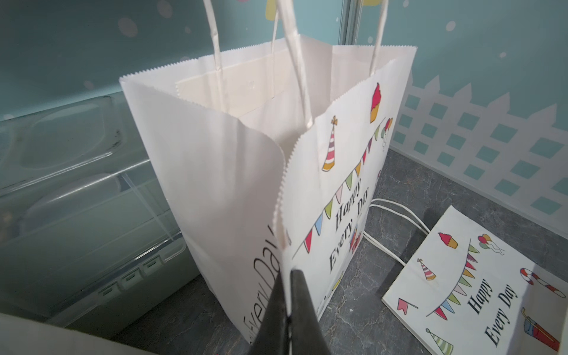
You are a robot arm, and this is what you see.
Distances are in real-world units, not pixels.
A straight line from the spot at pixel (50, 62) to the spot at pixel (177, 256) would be 28.3 cm long.
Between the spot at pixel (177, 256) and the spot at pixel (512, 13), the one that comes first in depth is the spot at pixel (177, 256).
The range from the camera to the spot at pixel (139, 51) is 30.1 cm.
